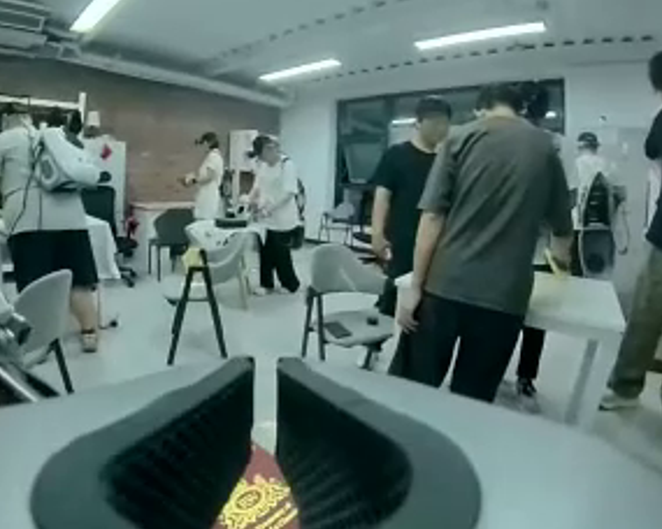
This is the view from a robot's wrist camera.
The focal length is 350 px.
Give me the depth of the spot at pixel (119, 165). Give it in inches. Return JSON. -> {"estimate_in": 134.7}
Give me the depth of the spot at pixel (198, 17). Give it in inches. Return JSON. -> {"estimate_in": 113.4}
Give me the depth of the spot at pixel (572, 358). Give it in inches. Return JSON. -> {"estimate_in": 92.5}
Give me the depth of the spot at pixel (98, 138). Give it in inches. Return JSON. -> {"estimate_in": 124.4}
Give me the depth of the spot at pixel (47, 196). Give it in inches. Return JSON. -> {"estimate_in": 54.8}
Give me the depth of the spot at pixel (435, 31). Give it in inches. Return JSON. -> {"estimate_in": 130.4}
